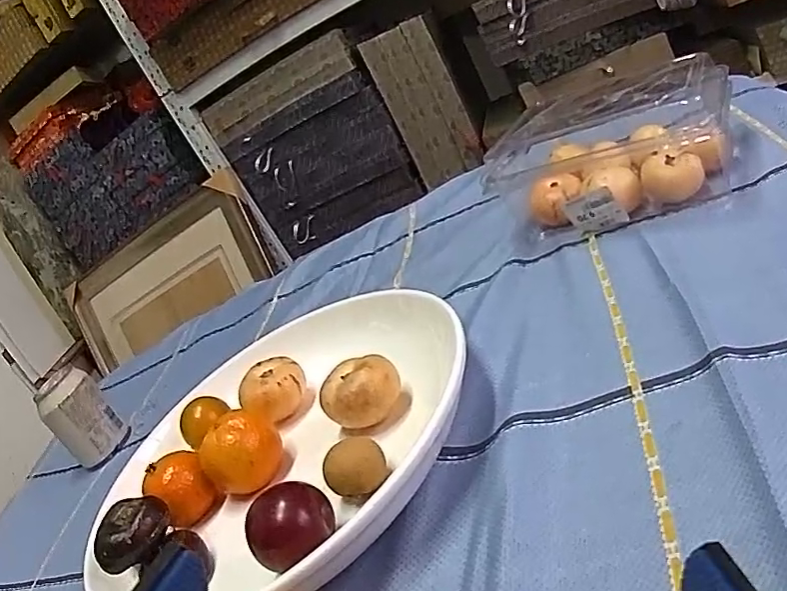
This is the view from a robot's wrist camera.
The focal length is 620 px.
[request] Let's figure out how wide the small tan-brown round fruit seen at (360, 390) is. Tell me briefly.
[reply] Something like 42 millimetres.
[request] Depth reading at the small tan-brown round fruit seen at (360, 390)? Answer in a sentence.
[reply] The camera is 307 millimetres from the small tan-brown round fruit seen at (360, 390).
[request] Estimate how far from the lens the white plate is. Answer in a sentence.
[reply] That's 361 millimetres.
